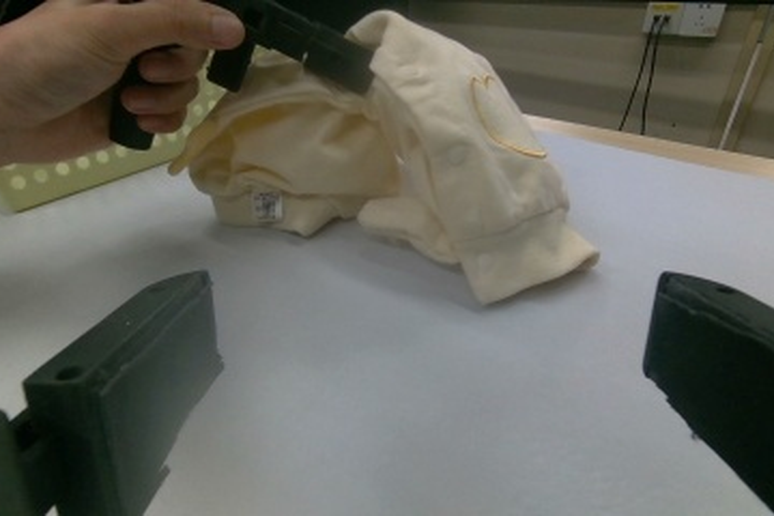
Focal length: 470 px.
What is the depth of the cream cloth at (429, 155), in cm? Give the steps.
Actual size ≈ 19.3 cm
Edge pixels: (234, 95), (565, 197)
Apparent size = sqrt((565 - 234)^2 + (197 - 95)^2) = 346 px
Depth = focal length * actual size / apparent size = 470 * 19.3 / 346 = 26.2 cm
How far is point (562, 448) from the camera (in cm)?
17.1
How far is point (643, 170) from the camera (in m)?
0.360
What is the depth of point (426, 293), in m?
0.250
